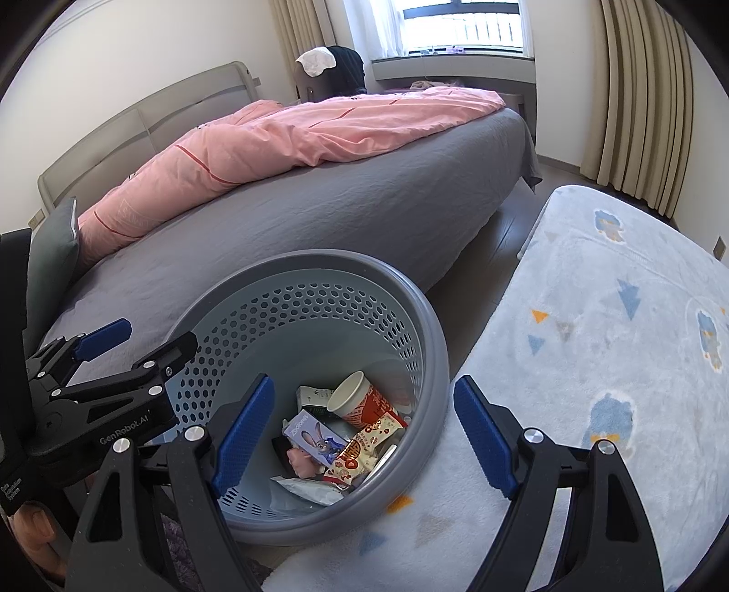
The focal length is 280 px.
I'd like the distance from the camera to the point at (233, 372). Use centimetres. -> about 30.8 centimetres
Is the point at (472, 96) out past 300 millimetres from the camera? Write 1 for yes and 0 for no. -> 1
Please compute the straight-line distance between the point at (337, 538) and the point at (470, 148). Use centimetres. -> about 68.4 centimetres
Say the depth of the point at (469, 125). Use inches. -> about 22.0 inches
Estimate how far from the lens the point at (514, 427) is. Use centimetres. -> about 7.4 centimetres
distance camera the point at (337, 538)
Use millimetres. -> about 118 millimetres
